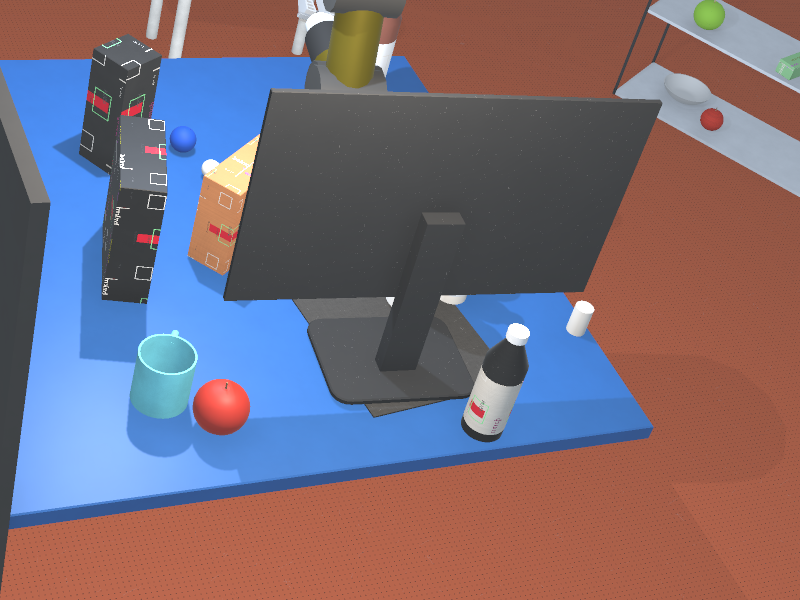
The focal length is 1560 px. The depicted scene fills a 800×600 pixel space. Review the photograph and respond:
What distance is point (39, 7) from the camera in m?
3.93

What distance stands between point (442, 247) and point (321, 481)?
0.35 m

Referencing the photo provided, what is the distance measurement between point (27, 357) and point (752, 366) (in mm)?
2196

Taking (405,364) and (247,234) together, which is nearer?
(247,234)

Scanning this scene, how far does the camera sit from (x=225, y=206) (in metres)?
2.23

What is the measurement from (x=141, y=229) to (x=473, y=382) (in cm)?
52.1

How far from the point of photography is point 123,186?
208.2 centimetres

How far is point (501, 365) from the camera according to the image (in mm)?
2094

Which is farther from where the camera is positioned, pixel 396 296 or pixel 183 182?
pixel 183 182

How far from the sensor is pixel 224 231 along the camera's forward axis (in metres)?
2.26

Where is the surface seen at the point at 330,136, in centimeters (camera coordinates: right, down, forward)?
(-8.6, -20.3, 193.1)

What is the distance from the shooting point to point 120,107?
92.33 inches

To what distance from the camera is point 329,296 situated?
2120mm

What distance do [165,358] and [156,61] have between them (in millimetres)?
514

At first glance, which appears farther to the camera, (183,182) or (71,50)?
(71,50)

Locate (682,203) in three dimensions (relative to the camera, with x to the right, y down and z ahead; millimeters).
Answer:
(721, -246, 3975)

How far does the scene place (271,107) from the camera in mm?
1872
